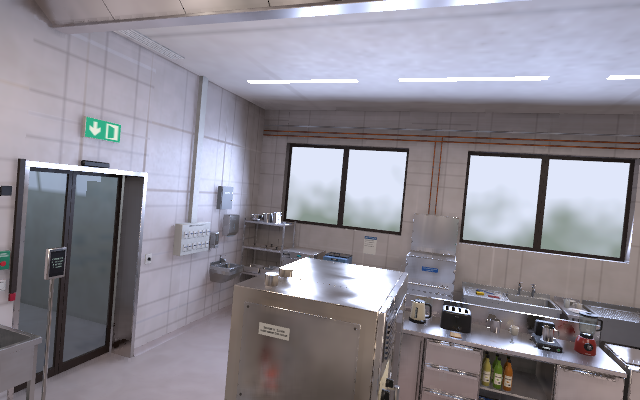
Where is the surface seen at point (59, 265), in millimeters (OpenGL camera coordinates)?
(-1968, -495, -2814)

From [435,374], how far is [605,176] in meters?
4.030

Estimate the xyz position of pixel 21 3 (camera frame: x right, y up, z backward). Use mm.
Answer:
(-2400, 1580, -2994)

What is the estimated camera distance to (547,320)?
12.507 feet

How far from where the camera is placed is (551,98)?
473.8cm

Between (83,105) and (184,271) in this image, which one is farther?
(184,271)

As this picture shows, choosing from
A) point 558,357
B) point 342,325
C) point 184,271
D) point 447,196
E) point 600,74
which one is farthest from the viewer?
point 447,196

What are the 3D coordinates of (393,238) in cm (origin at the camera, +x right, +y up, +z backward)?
(121.8, -63.8, -617.5)

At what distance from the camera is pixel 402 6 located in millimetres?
2349

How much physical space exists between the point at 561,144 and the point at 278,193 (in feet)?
14.968

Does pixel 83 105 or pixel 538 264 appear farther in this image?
pixel 538 264

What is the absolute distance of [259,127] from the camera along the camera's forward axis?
22.387 feet

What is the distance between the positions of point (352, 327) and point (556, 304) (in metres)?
5.089

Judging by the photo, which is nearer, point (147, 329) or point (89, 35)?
point (89, 35)

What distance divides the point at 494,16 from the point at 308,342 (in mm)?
2744

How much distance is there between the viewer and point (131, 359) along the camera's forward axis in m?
4.374

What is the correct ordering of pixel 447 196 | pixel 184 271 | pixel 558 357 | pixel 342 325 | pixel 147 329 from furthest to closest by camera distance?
pixel 447 196
pixel 184 271
pixel 147 329
pixel 558 357
pixel 342 325

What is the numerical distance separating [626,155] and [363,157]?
147.20 inches

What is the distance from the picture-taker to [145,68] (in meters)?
4.232

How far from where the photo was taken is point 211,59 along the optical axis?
4.400 m

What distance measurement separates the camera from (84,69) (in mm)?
3547

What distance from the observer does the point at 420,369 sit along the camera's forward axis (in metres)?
3.694

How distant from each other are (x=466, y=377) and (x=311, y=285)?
2567mm
